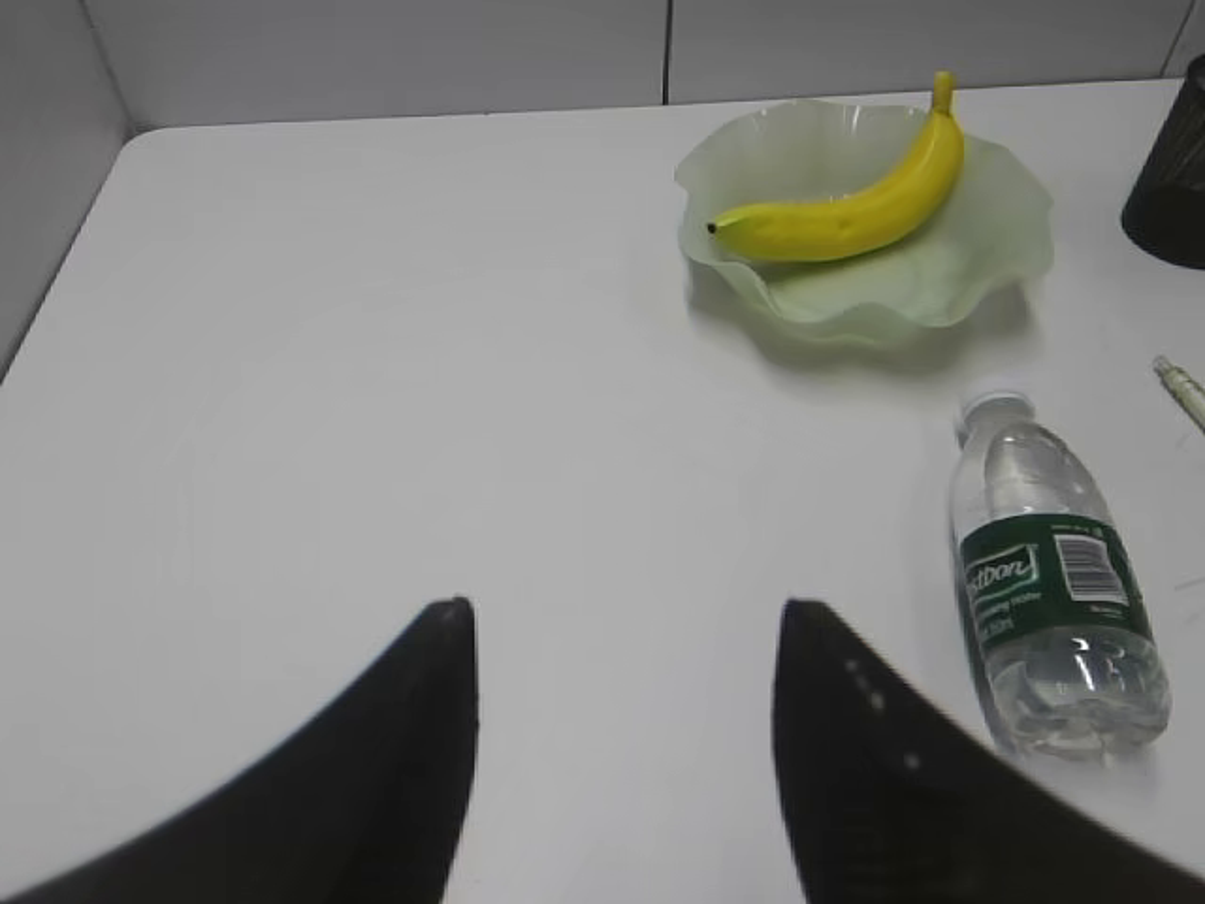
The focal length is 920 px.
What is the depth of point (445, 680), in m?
0.100
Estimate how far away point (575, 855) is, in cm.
33.1
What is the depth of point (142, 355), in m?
0.513
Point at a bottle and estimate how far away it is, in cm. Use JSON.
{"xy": [1077, 678], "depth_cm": 32.7}
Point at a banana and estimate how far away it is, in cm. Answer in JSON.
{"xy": [855, 225], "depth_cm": 54.7}
